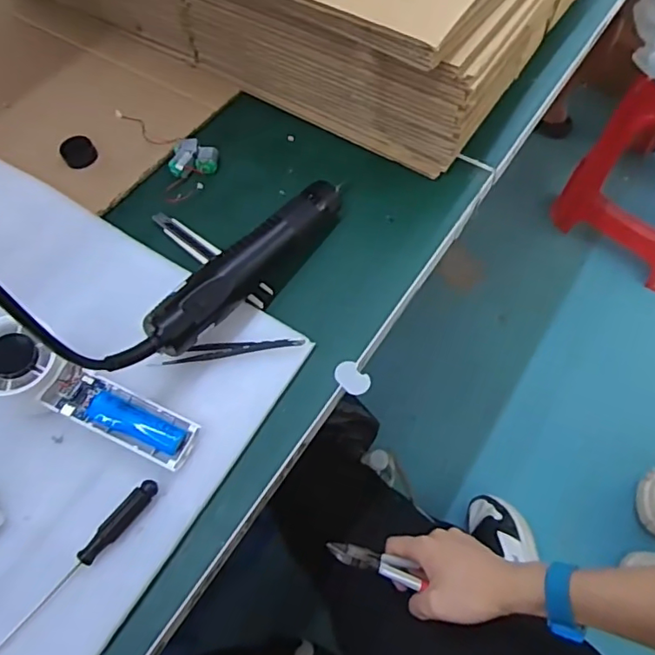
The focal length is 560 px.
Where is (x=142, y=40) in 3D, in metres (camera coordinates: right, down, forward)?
(-0.200, -0.311, 0.595)

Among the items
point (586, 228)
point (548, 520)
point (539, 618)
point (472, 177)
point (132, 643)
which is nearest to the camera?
point (132, 643)

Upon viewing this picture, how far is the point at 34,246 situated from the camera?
19.45 inches

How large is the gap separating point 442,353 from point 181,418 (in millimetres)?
897

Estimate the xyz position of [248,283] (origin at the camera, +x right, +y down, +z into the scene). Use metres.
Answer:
(-0.060, -0.035, 0.434)

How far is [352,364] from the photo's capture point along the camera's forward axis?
428 millimetres

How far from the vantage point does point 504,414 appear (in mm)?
1122

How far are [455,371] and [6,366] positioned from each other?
3.133ft

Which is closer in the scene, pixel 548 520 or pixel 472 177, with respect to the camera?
pixel 472 177

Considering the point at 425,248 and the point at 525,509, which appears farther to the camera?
the point at 525,509

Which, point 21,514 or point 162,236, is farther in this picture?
point 162,236

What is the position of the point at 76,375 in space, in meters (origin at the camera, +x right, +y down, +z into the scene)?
(-0.173, 0.033, 0.395)

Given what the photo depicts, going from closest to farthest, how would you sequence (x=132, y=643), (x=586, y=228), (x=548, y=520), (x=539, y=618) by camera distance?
(x=132, y=643) < (x=539, y=618) < (x=548, y=520) < (x=586, y=228)

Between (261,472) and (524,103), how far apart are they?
44.3 centimetres

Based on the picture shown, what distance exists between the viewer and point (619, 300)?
1236mm

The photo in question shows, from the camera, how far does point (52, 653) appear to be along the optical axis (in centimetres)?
35.4

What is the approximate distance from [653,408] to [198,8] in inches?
42.61

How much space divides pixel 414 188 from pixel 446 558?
331 millimetres

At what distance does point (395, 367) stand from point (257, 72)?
0.804 meters

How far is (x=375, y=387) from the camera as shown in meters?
1.223

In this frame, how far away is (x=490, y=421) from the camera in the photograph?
1.123 meters

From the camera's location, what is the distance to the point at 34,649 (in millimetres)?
355

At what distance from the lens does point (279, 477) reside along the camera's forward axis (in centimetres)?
40.0
